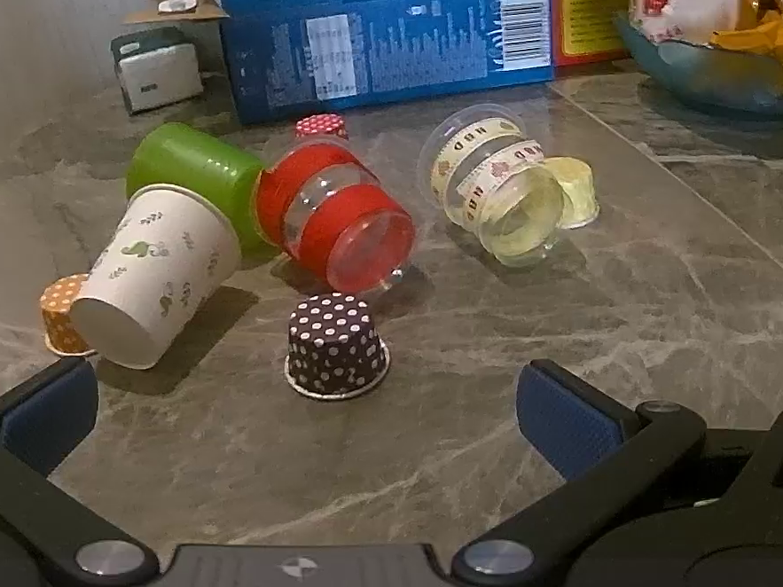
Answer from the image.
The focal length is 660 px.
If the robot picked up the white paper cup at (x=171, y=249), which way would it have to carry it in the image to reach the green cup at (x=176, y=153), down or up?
up

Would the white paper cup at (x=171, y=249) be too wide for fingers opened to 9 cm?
no

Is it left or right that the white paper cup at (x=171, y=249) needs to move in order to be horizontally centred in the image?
right

